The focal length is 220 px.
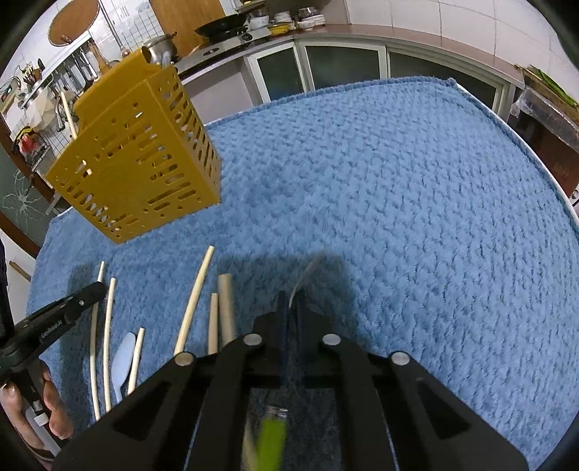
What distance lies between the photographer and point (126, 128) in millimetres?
115

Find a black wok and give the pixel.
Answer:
(222, 25)

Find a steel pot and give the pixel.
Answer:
(161,47)

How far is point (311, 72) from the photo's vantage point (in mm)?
986

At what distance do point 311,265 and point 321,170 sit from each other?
0.089 meters

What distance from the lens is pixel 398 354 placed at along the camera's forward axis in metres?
0.065

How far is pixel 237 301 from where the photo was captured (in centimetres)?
14.2

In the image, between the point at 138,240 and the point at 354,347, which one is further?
the point at 138,240

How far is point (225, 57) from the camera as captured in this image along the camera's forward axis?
74.8 centimetres

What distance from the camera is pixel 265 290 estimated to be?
0.142 metres

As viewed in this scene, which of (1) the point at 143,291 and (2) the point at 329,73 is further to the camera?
(2) the point at 329,73

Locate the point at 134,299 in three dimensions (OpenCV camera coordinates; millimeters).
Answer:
(-143, 56, 162)

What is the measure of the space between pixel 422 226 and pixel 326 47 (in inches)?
43.83

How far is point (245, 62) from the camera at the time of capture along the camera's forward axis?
0.814 meters

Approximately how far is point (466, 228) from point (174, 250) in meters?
0.241

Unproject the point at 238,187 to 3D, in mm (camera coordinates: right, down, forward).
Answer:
(-48, -47, 202)

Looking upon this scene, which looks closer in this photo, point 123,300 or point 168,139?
point 168,139

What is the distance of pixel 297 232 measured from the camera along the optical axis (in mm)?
160

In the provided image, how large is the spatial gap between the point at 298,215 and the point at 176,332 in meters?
0.129
